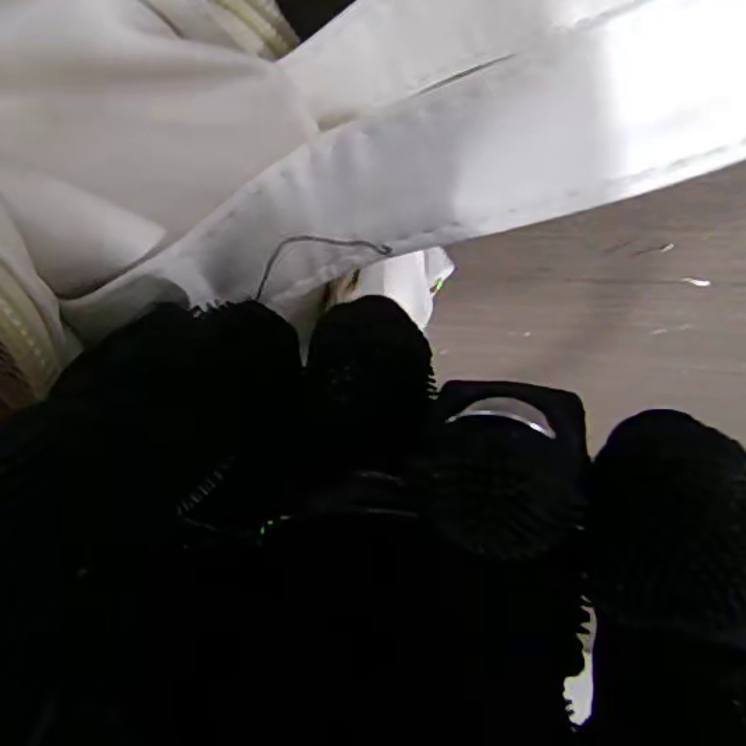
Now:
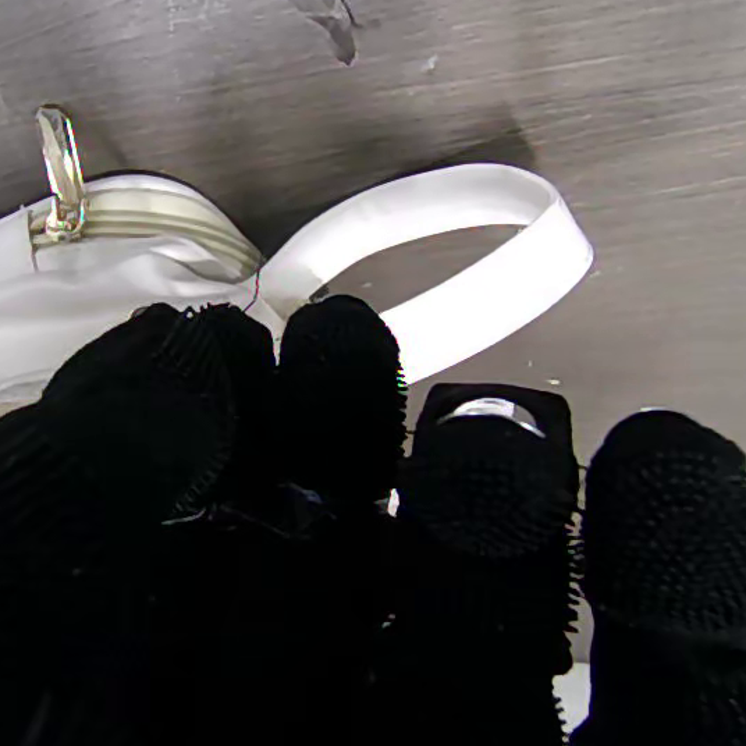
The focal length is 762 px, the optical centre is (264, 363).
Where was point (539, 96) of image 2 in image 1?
out of view
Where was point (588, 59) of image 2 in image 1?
out of view
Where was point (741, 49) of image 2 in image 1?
out of view
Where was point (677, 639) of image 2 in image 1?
on the gripper
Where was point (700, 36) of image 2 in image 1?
out of view
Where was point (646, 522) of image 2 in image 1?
on the gripper
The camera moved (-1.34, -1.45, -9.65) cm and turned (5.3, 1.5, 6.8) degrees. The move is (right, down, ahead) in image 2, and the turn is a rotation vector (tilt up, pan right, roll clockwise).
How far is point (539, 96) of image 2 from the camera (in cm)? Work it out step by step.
Match in image 1: out of view, so can't triangulate
Depth ≈ 17.0 cm
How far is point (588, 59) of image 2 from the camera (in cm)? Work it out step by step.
Match in image 1: out of view, so can't triangulate
Depth ≈ 16.0 cm
